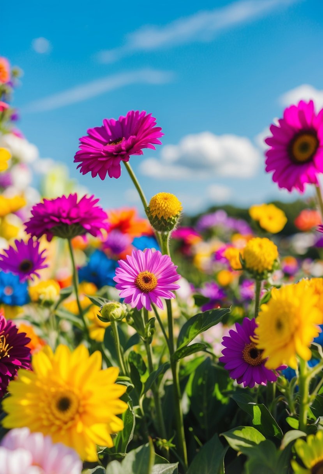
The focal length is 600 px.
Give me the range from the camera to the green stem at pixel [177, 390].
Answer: Depth: 61 cm.
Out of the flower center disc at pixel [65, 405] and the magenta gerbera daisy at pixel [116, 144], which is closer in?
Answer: Looks like the flower center disc.
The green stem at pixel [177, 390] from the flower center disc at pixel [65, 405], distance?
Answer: About 17 cm, straight-line.
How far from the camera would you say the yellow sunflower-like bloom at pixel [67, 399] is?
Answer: I'd estimate 47 cm.
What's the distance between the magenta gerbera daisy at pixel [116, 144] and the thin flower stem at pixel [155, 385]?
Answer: That's roughly 25 cm.
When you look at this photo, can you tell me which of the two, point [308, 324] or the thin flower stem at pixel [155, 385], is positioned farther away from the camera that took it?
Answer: Looks like the thin flower stem at pixel [155, 385].
